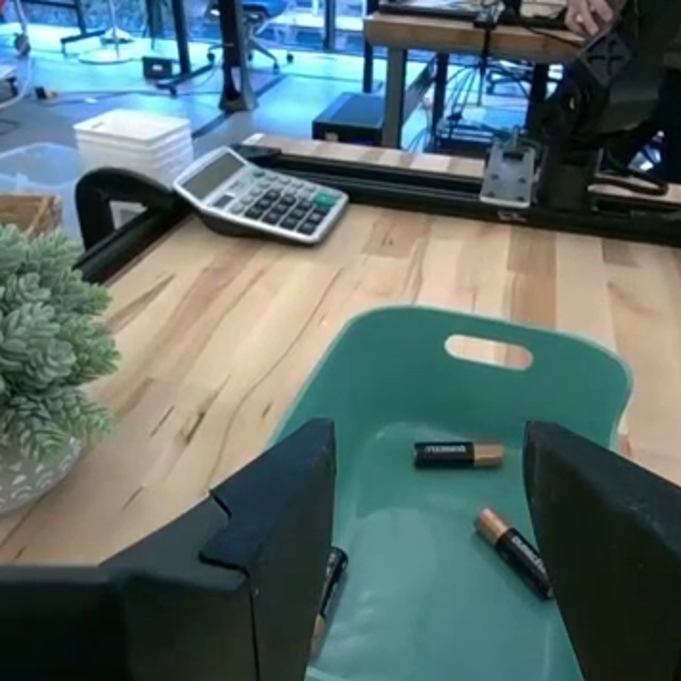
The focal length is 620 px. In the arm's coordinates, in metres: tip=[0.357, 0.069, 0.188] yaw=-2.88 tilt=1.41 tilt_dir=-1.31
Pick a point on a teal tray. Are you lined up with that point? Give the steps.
Teal tray: at (439, 620)
Spot straight below the gripper: below the picture
Offset right in the picture ≈ 0.018 m
Offset up in the picture ≈ 0.091 m
Picture right, in the arm's axes = (cos(yaw), sin(yaw)) = (cos(-2.88), sin(-2.88)) = (-0.966, -0.259)
Picture up, in the arm's axes = (-sin(yaw), cos(yaw)) = (0.259, -0.966)
Move = offset right × picture right + offset up × picture up = 0.018 × (-0.966, -0.259) + 0.091 × (0.259, -0.966) = (0.006, -0.093) m
Goal = tip + move = (0.357, 0.069) + (0.006, -0.093) = (0.363, -0.024) m
Length of the move = √(0.006² + (-0.093)²) = 0.093 m
Lined up (within 0.02 m)? 0.093 ≥ 0.02, so no
